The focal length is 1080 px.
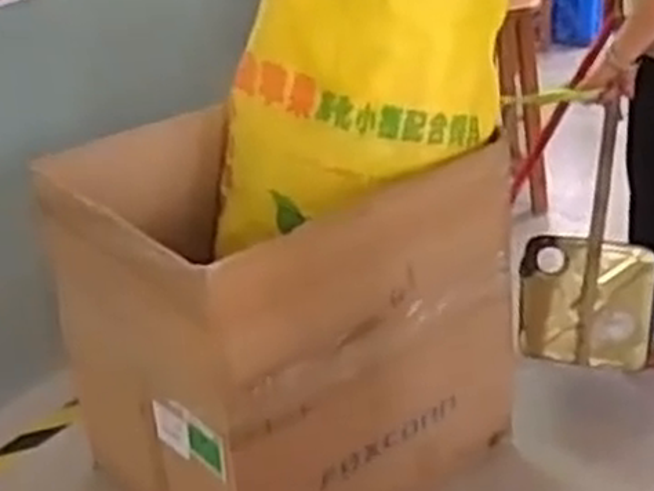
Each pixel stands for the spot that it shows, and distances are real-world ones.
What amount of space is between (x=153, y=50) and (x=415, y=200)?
0.97 m

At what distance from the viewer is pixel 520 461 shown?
78.95 inches

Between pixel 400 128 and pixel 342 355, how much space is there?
35.8cm

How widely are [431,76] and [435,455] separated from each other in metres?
0.67

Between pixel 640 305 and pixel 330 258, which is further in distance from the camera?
pixel 640 305

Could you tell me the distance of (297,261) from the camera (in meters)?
1.51

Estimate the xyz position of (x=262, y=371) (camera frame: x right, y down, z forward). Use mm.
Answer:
(-91, 179, 1543)

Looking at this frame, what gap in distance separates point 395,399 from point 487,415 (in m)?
0.26

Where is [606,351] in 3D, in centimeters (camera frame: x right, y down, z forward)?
(53.6, 20.2, 203.5)

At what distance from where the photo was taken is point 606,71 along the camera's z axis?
5.987 ft

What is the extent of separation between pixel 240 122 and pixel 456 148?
382 mm

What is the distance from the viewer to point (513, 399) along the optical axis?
77.67 inches

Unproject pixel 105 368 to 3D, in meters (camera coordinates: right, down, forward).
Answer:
(-0.371, 0.209, 1.856)

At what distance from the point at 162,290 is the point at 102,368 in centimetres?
38.5

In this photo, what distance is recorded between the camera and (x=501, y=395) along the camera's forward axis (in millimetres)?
1943

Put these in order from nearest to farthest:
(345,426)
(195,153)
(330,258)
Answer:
(330,258) → (345,426) → (195,153)

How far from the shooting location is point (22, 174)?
2183mm

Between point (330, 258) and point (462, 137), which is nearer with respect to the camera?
point (330, 258)

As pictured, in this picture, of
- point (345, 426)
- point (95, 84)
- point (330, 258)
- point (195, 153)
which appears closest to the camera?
point (330, 258)

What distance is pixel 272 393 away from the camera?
1573mm

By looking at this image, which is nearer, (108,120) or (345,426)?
(345,426)

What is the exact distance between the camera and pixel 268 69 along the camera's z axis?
5.886ft

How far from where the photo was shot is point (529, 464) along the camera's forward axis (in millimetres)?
1999
